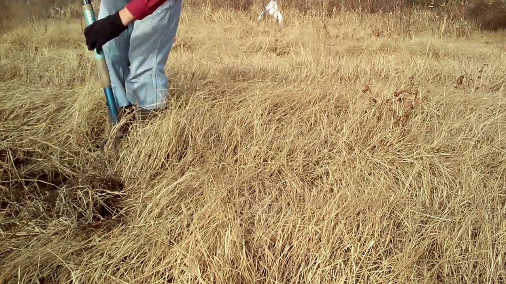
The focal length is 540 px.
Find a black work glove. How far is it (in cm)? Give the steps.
Pixel: (104, 31)
Edge pixels: (86, 44), (121, 19)
Size in the image = sqrt((121 - 86)^2 + (44 - 19)^2) = 43 px
Physical size ≈ 16.5 cm
Distance = focal length * physical size / size in the image = 540 * 16.5 / 43 = 207.2 cm
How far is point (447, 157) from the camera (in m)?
2.353
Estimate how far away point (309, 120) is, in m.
2.556
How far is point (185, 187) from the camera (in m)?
2.046
